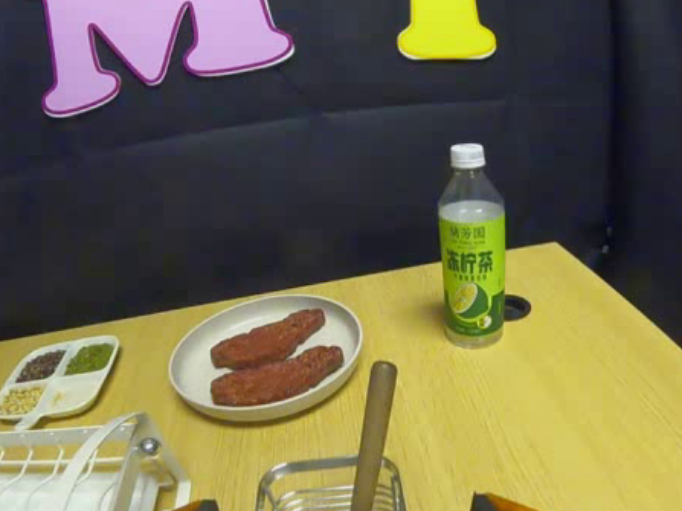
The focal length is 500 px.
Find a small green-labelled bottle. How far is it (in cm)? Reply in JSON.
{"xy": [473, 203], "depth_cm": 40.5}
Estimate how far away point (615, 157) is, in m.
0.756
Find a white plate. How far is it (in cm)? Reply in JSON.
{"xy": [263, 310], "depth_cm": 57.9}
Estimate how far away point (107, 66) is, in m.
0.531
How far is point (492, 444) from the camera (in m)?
0.358
